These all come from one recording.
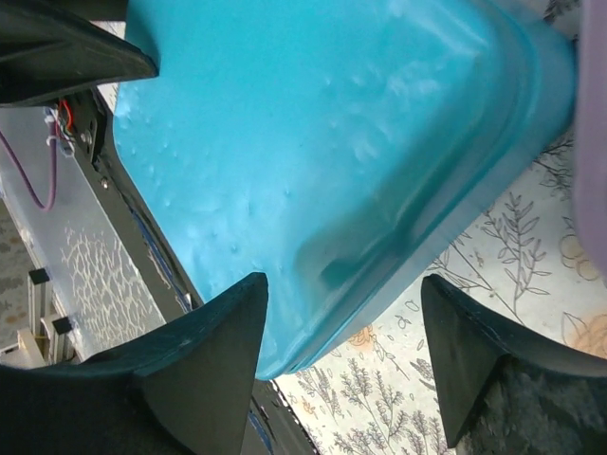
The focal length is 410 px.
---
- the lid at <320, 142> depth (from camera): 0.14 m
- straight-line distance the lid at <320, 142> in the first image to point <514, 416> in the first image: 0.10 m
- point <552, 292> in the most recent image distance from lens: 0.16 m
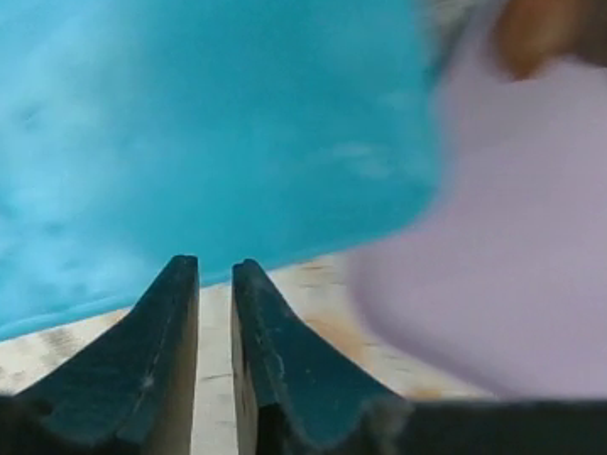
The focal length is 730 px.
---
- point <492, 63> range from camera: 0.27 m
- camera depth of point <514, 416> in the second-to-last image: 0.06 m
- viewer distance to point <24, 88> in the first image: 0.22 m
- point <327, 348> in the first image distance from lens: 0.18 m
